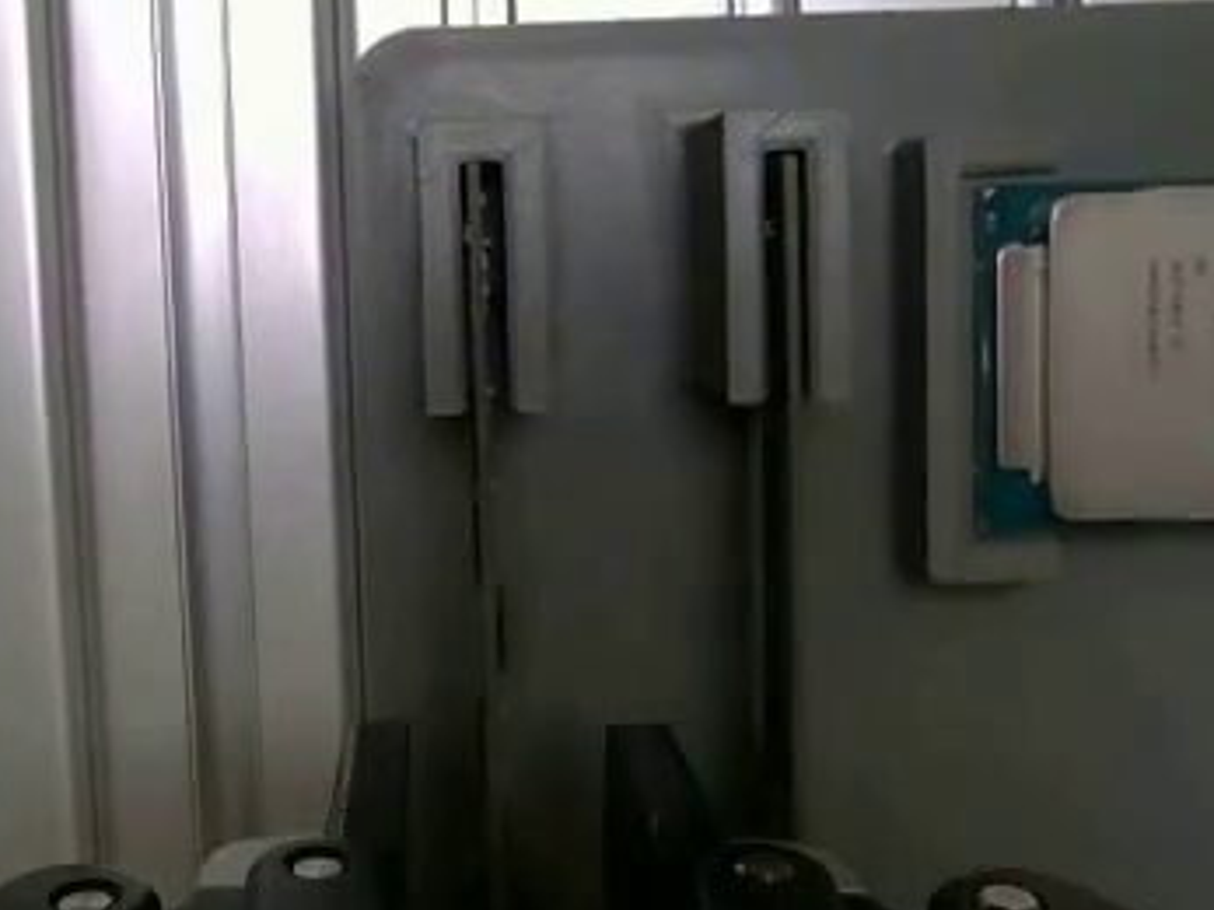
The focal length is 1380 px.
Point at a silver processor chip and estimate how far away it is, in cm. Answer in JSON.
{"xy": [1194, 299], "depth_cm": 17.1}
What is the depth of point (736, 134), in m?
0.161
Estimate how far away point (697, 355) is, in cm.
18.2
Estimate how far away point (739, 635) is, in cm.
18.8
